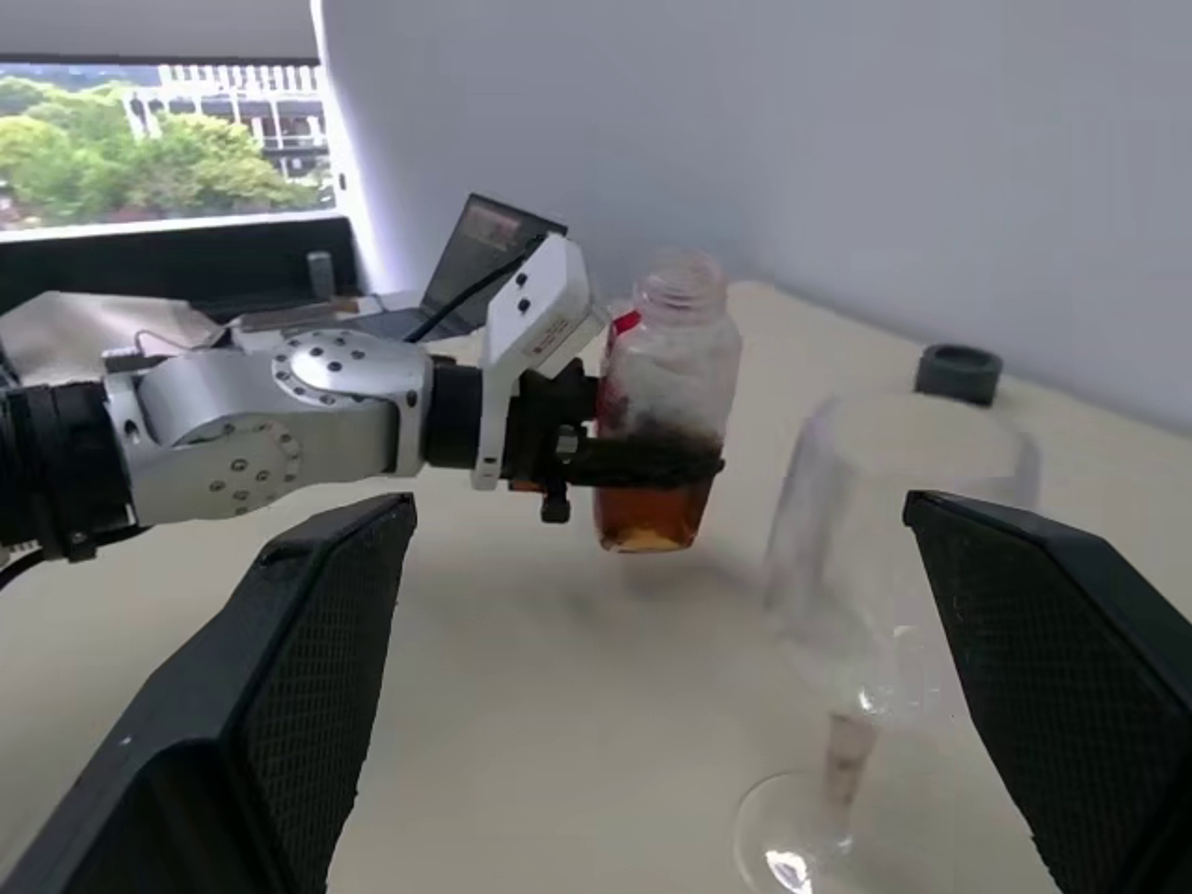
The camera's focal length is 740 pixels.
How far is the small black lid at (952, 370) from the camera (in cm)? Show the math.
Actual span ~ 6.2 cm
Edges: (921, 364), (997, 381)
Span in pixels = sqrt((997 - 921)**2 + (381 - 364)**2) = 78 px
Depth = focal length * actual span / span in pixels = 740 * 6.2 / 78 = 58.8 cm
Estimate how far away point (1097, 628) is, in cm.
6.7
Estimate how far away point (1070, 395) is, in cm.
64.0
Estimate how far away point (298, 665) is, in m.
0.066
